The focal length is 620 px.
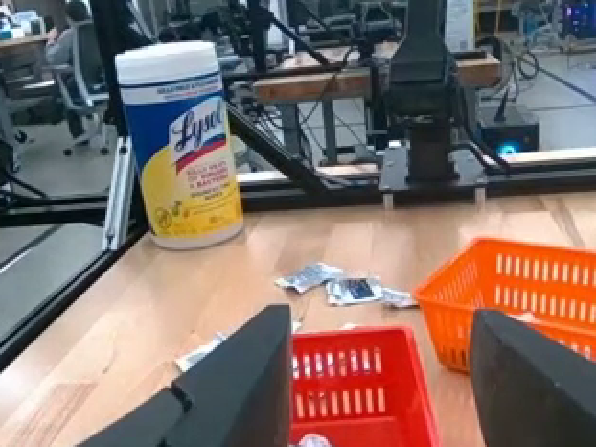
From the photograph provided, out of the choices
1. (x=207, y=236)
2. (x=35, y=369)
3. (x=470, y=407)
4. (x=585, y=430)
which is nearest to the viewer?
(x=585, y=430)

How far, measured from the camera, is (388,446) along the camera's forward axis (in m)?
0.373

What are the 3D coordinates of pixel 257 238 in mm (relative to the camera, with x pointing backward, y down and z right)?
(-766, 19, -49)

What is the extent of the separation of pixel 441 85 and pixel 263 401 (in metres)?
0.671

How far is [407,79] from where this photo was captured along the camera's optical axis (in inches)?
27.98

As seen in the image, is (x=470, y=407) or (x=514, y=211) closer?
(x=470, y=407)

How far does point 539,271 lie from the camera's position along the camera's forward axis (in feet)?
1.654

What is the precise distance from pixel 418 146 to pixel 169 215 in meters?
0.312

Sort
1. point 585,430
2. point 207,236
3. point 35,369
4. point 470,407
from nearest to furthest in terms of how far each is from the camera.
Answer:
point 585,430 < point 470,407 < point 35,369 < point 207,236

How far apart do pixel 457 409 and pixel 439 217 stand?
0.379 metres

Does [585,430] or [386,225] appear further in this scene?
[386,225]

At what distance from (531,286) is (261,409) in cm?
47.5

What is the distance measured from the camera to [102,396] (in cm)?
47.2

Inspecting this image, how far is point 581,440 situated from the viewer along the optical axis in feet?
0.215

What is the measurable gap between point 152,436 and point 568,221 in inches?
28.13

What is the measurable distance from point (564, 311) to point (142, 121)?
1.560 feet

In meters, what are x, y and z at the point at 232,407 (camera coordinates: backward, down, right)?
(-0.070, 0.021, -0.007)

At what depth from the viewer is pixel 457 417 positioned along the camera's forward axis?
1.336ft

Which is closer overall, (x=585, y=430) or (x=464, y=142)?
(x=585, y=430)

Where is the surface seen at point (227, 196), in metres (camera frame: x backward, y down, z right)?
(-0.755, -0.032, -0.085)

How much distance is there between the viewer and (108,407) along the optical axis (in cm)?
45.4

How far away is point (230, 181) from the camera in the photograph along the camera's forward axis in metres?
0.754

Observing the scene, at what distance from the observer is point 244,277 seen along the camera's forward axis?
66.3cm
